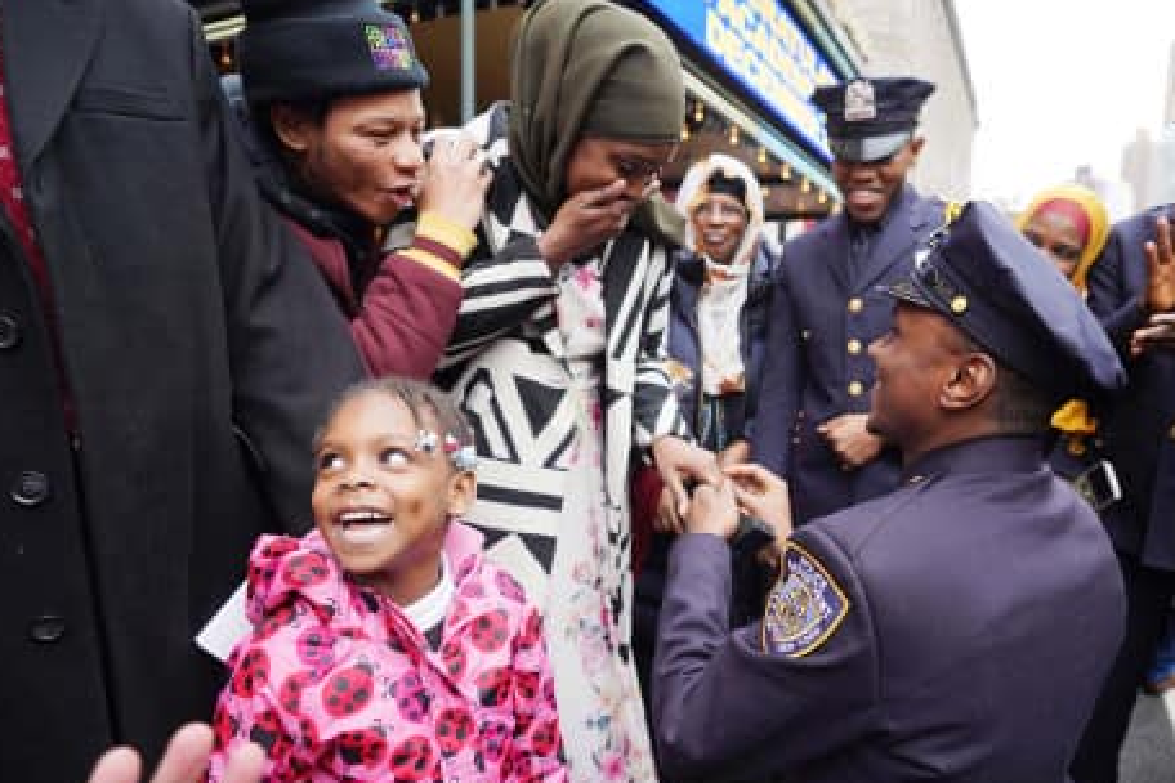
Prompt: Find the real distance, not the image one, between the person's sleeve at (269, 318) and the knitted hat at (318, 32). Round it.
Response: About 36 cm apart.

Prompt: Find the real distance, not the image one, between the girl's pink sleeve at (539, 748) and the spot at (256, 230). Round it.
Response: About 67 cm apart.

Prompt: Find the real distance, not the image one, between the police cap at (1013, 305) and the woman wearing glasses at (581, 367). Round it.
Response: About 67 cm apart.

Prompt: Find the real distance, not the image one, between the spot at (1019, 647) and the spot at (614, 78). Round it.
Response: About 90 cm apart.

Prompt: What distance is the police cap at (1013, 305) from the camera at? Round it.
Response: About 111 cm.

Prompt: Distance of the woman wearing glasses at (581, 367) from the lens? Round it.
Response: 150 cm from the camera.

